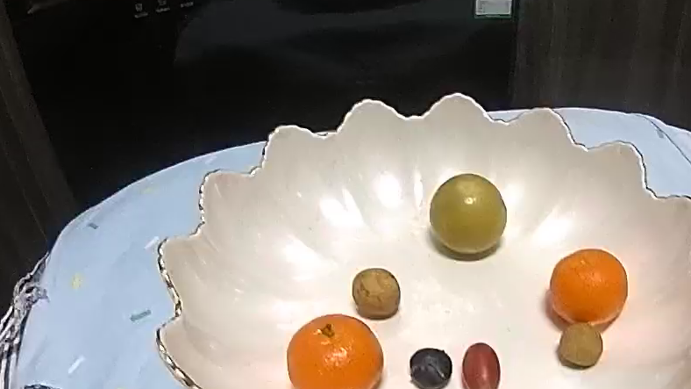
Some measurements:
Input: To pick up the green fruit @ (467, 205), how wide is it across? Measure in cm. Leave out the unit.
Output: 4.5
Input: Camera distance of the green fruit @ (467, 205)? Measure in cm. Leave out the unit.
Output: 31.1
Input: Length of the straight line joining the scalloped white bowl @ (287, 232) and the green fruit @ (467, 205)? Measure in cm. Leave out the unit.
Output: 11.0
